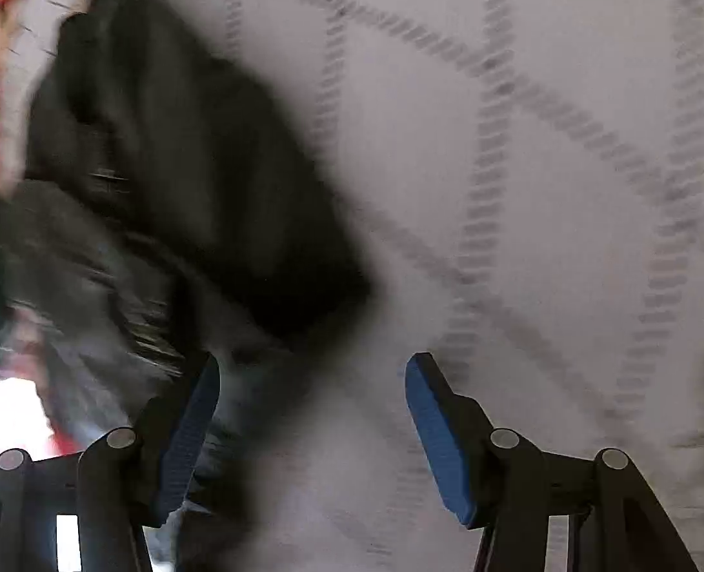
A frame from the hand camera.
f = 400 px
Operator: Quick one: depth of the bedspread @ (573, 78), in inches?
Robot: The depth is 3.5 in.
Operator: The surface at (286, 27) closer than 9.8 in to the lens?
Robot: yes
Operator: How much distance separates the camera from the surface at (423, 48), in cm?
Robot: Roughly 10.9 cm.
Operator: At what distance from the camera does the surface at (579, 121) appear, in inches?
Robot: Close to 3.6 in.
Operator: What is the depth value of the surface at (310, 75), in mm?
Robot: Depth: 133 mm.
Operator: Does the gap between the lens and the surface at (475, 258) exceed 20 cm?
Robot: no
